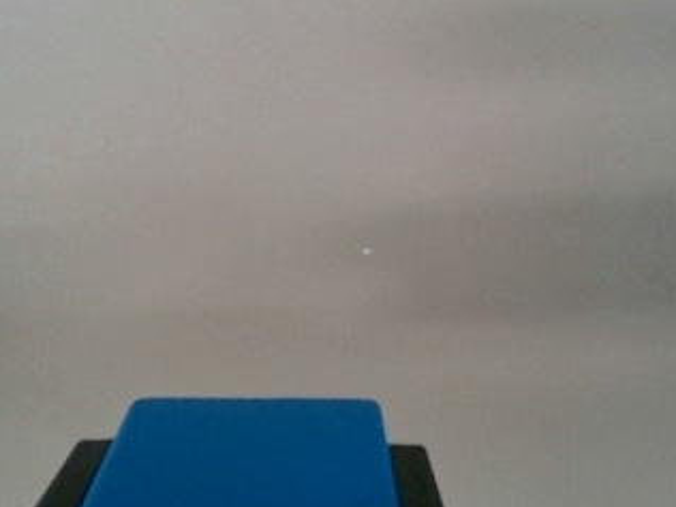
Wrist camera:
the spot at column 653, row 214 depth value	39.1 cm
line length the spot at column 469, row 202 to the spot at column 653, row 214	8.6 cm
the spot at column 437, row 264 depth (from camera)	40.5 cm
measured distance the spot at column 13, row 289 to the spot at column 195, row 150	12.4 cm
